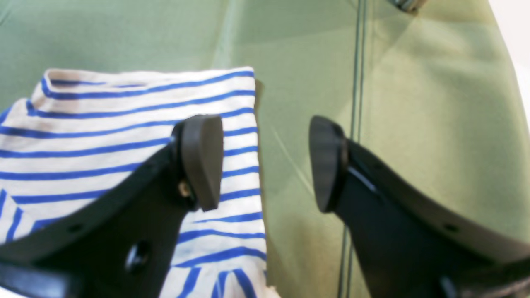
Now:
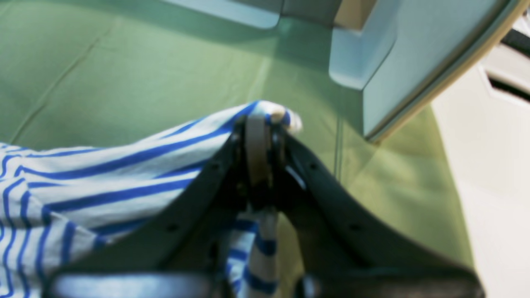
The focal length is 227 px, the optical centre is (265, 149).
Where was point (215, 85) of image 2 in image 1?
out of view
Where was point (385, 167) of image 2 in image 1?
[423, 39]
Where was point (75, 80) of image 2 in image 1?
out of view
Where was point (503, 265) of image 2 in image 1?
out of view
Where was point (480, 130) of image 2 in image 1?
out of view
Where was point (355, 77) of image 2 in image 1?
out of view
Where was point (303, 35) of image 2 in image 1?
out of view
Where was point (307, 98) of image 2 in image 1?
out of view
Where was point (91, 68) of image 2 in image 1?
out of view
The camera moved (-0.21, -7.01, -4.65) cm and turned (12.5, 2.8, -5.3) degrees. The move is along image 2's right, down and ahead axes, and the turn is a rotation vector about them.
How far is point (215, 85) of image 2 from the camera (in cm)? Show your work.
Same point in image 1: out of view, so can't triangulate
Depth ≈ 33.9 cm
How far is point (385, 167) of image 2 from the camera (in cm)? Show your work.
Same point in image 1: (423, 39)
Lens distortion: small
Without the rotation = (423, 39) rotated by (-12.5, -2.8, 5.3) degrees = (403, 110)
Shift in y = 110 − 167 = -57 px
Pixels from centre = 110 − 149 = -39 px
Depth = (focal length × move down − pixels from centre × move ahead) ÷ shift = (227 × (-7.01) − (-39) × (-4.65)) ÷ (-57) = (-1591.27 − 181.35) ÷ (-57) = -1772.62 ÷ (-57) = 31.1 cm
